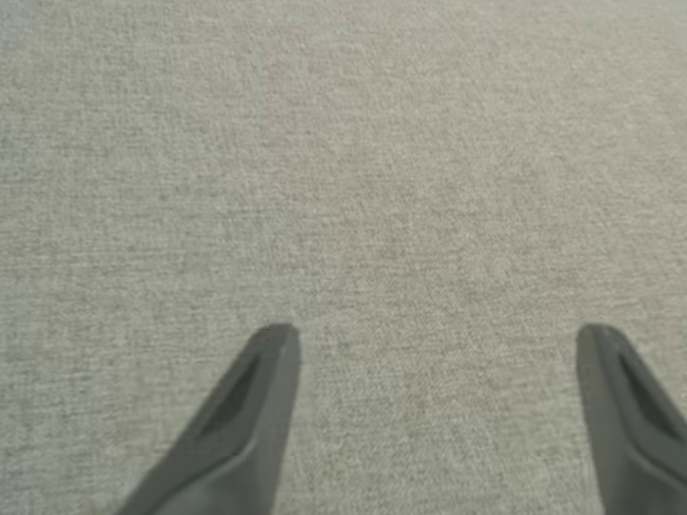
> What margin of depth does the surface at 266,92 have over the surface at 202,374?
Roughly 7.7 cm.
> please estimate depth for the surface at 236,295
Roughly 16.9 cm.
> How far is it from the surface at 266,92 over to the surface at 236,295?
Roughly 8.7 cm.
